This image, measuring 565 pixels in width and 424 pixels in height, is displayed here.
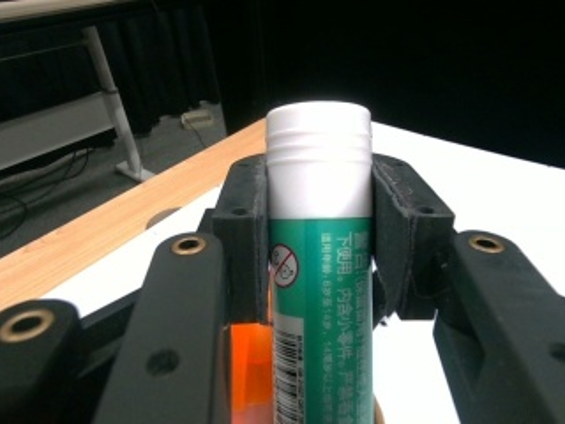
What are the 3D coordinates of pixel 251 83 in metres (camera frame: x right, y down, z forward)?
(-0.102, -0.426, 1.281)

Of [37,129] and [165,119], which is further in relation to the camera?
[165,119]

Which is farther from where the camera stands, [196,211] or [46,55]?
[46,55]

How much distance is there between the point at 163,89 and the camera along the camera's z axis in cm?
209.0

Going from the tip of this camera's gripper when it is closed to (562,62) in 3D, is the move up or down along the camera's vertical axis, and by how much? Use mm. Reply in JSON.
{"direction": "up", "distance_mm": 236}

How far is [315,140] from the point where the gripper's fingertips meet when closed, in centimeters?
2.3

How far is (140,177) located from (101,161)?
0.372 metres

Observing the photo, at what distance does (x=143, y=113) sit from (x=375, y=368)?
2089 mm

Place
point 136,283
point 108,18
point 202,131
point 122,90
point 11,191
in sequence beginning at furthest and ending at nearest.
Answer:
1. point 202,131
2. point 122,90
3. point 11,191
4. point 108,18
5. point 136,283

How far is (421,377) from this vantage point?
20.3 cm

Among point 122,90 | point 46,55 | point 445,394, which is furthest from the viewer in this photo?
point 122,90

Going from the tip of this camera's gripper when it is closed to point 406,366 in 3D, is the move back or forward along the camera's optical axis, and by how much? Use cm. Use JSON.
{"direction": "forward", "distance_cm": 10.2}

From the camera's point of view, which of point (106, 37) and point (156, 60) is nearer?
point (106, 37)

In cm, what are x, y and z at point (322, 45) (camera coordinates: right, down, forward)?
(10.5, -44.0, 100.5)

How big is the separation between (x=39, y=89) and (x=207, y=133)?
2.742 feet

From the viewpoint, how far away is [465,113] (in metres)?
0.761

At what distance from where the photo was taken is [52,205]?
5.400ft

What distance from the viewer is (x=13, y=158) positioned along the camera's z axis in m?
1.429

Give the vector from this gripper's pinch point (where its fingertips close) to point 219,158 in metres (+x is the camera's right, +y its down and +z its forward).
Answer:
(-0.081, -0.058, 0.340)

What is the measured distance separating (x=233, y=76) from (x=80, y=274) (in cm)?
110.9

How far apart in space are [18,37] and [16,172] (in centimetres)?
116.8

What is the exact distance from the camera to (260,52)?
1208mm

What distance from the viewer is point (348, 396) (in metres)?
0.091

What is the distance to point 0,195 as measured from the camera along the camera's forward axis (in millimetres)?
1725

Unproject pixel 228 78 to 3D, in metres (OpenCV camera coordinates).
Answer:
(-0.178, -0.445, 1.285)

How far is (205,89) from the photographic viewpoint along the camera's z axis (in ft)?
7.616

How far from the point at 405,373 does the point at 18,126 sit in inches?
63.66
